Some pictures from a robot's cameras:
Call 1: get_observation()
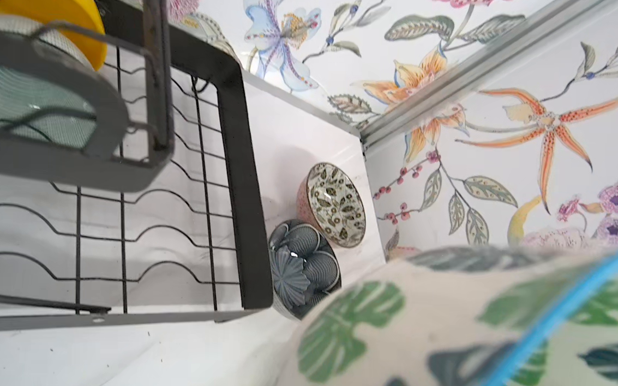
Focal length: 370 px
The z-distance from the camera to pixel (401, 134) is 77.2cm.
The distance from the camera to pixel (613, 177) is 53.2cm.
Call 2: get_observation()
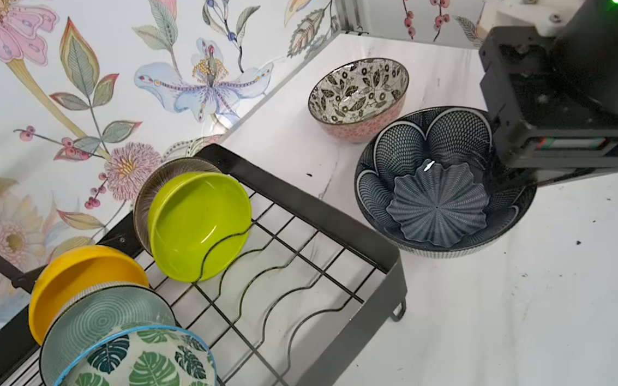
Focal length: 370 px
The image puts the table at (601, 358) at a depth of 26.5cm.
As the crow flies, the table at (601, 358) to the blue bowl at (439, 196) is 14.7cm.
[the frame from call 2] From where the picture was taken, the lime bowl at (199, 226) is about 39.3cm away.
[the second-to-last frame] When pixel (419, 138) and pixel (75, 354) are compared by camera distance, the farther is pixel (419, 138).
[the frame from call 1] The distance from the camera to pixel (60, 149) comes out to 8.6cm.
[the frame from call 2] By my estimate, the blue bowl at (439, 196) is 30.5cm from the camera.
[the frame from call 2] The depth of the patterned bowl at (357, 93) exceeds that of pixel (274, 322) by 18.1cm.
